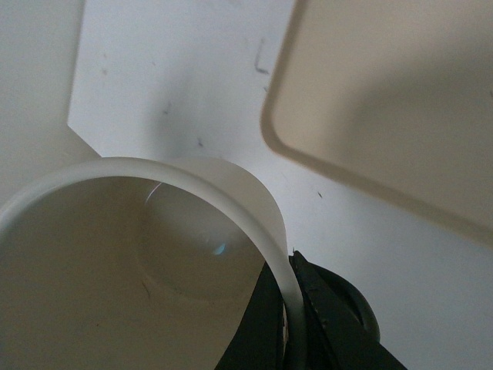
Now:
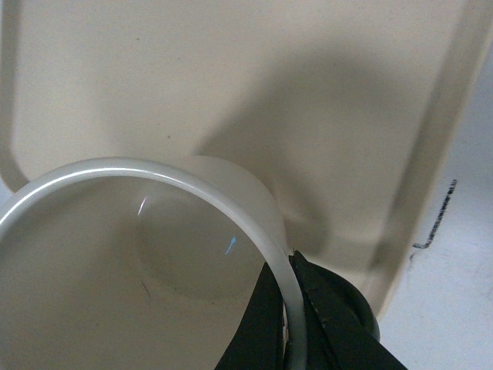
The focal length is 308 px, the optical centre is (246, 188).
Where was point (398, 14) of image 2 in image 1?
out of view
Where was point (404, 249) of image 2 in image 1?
out of view
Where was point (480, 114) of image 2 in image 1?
out of view
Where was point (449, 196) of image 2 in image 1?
out of view
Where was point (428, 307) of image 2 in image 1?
out of view
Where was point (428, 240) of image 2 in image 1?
out of view
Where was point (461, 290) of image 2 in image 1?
out of view
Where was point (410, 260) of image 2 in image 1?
out of view
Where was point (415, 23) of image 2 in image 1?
out of view
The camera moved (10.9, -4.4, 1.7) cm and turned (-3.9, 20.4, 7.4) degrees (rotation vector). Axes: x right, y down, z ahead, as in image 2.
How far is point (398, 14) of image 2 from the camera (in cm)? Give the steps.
In image 1: out of view, so can't triangulate
Depth by eye: about 14.3 cm
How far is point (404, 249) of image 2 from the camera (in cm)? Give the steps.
In image 1: out of view, so can't triangulate
Depth by eye: about 15.2 cm
